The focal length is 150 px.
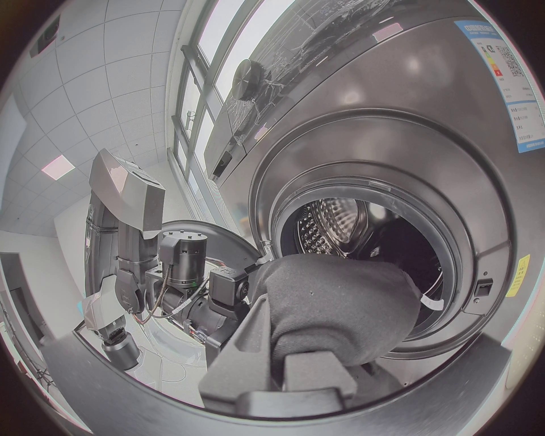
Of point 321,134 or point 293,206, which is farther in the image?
point 293,206

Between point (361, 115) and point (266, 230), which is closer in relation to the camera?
point (361, 115)

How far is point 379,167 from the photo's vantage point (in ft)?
0.38

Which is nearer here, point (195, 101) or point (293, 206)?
point (293, 206)

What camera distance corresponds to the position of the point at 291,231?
304 mm

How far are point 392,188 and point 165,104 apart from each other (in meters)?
3.14

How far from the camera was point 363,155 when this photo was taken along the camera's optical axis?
12.1 cm

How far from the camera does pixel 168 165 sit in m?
3.30

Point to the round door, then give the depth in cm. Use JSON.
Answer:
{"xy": [213, 236], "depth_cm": 32.0}

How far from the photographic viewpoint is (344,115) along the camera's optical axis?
0.11m

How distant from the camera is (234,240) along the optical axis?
1.087ft

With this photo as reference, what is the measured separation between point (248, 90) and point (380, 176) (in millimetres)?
184

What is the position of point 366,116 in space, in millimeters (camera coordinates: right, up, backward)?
(80, 87, -98)

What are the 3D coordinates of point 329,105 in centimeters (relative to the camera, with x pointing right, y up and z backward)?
(5.3, 10.6, -11.3)

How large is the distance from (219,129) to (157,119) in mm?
3085

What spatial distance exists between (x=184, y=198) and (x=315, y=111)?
13.254ft

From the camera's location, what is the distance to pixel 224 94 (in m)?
1.14

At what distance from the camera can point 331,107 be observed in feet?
0.37
